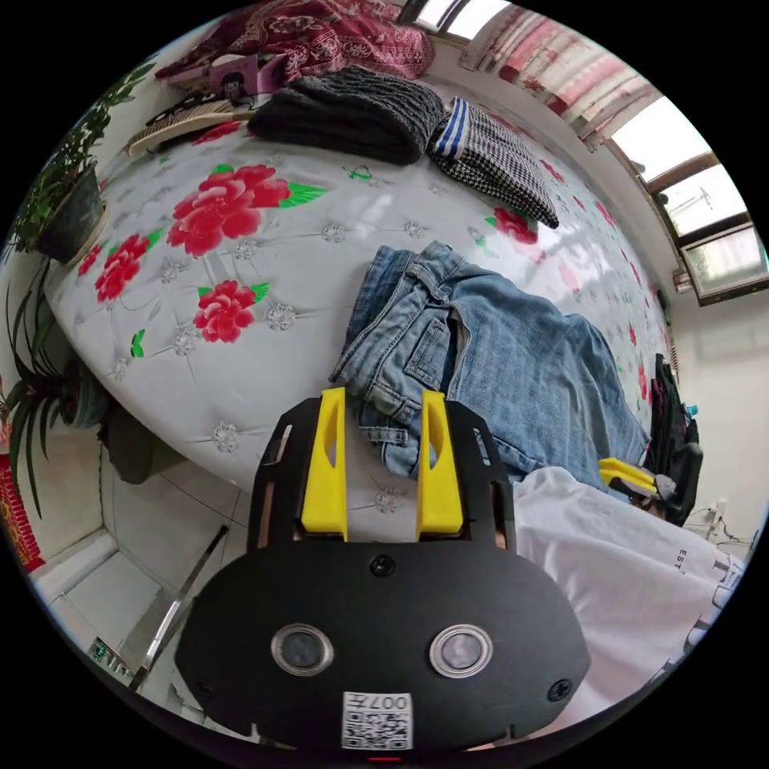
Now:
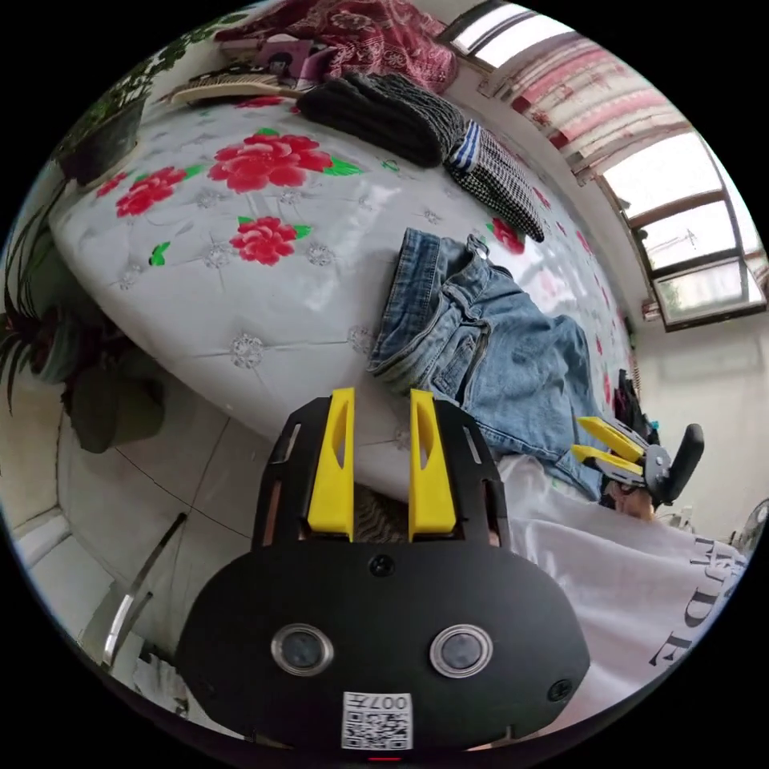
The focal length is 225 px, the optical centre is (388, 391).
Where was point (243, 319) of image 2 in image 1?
[216, 406]
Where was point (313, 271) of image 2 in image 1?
[275, 339]
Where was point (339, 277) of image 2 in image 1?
[303, 340]
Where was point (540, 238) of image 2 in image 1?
[553, 222]
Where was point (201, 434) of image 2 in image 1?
hidden
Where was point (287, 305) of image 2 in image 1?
[254, 385]
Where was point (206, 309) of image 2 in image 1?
[185, 399]
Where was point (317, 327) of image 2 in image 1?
[285, 404]
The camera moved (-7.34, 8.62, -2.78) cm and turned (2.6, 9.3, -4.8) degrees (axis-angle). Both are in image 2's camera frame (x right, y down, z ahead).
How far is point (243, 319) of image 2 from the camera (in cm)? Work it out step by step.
In image 1: (216, 406)
Lens distortion: too large to triangulate
Depth ≈ 20.8 cm
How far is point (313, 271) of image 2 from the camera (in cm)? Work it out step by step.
In image 1: (275, 339)
Lens distortion: too large to triangulate
Depth ≈ 25.1 cm
